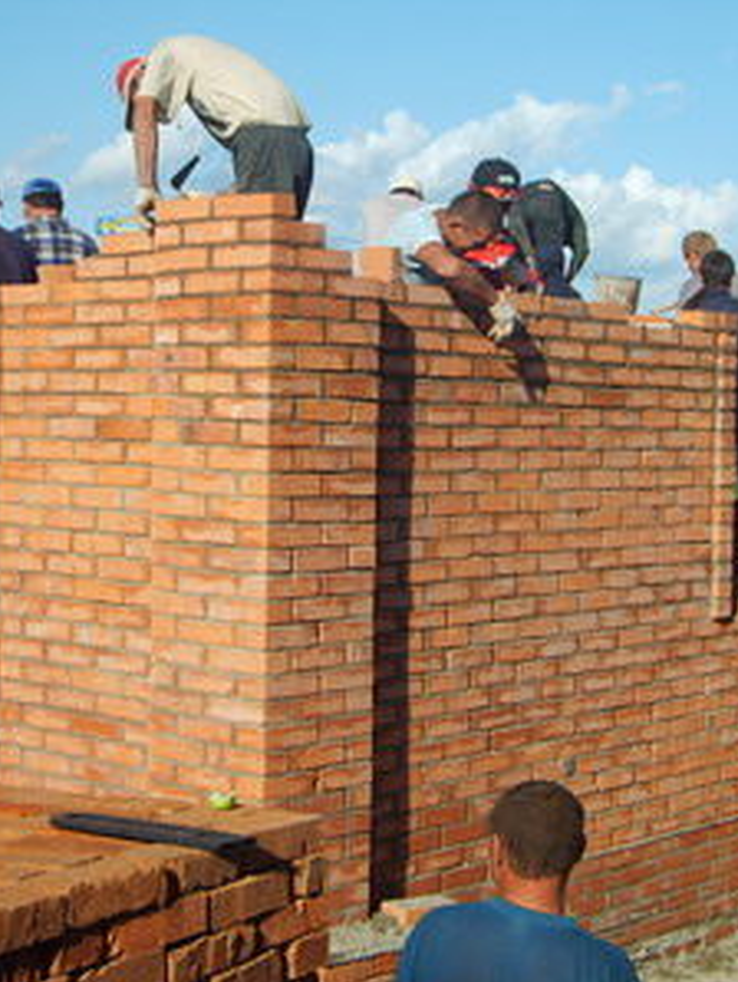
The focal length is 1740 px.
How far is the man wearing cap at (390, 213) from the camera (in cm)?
815.6
